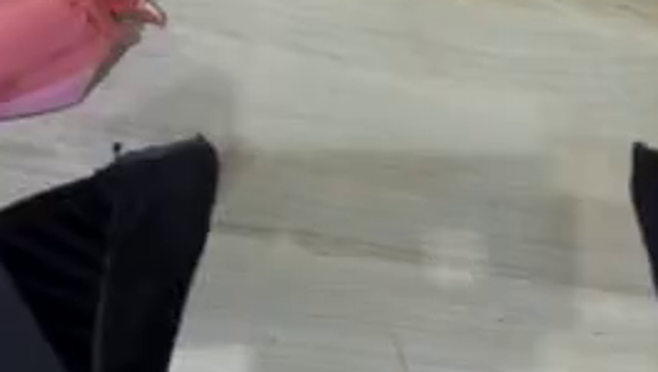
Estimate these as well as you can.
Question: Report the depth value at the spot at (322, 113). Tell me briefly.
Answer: The depth is 43.8 cm.

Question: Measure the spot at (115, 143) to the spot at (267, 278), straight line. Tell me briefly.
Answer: Approximately 9.2 cm.

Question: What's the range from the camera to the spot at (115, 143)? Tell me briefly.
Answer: Around 42.3 cm.

